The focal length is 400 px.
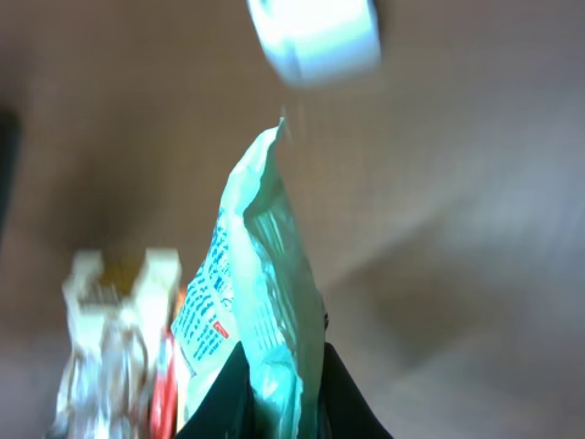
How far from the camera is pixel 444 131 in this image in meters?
0.284

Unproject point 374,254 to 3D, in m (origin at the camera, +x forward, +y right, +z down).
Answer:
(0.300, 0.062, 0.026)

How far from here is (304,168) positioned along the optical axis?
0.334m

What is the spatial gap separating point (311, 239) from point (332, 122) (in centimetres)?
9.8

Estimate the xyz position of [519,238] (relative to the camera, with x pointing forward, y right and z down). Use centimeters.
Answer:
(25.6, 14.8, 1.2)

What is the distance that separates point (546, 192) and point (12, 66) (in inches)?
27.24

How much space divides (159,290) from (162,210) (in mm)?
83

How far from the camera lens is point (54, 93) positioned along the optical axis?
51.8 centimetres

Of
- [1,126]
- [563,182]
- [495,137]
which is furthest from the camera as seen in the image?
[1,126]

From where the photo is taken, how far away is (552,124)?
0.831 ft

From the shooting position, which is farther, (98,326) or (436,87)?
(98,326)

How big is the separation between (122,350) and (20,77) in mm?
439

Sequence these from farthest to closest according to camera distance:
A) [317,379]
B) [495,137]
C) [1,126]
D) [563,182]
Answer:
1. [1,126]
2. [495,137]
3. [563,182]
4. [317,379]

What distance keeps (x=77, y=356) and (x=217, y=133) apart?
11.10 inches

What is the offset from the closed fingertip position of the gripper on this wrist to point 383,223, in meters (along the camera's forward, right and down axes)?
(0.204, 0.069, -0.031)

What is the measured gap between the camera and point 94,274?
0.425 m

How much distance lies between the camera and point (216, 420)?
0.194 ft

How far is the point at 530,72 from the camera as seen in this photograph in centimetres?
26.2

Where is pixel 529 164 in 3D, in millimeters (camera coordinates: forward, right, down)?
(257, 155, -36)

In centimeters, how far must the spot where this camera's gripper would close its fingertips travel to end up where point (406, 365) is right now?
21.5

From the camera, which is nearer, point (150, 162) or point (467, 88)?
point (467, 88)

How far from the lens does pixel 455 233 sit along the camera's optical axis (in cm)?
27.5

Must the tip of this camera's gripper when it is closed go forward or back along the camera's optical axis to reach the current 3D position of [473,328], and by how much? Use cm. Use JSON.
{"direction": "forward", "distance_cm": 16.9}

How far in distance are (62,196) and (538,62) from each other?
0.507 metres

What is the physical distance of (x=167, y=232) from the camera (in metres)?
0.399

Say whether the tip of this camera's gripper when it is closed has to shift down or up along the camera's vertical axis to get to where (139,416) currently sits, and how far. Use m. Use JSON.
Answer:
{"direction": "down", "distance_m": 0.153}

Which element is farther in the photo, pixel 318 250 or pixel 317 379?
pixel 318 250
